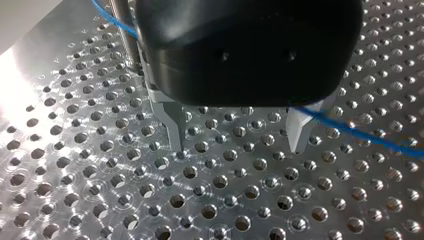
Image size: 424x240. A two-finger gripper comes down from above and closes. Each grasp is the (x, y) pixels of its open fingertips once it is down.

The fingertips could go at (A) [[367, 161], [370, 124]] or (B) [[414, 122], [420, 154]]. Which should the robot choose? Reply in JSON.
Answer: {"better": "A", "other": "misses"}

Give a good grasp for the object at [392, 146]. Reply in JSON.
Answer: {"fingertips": [[373, 127], [374, 160]]}

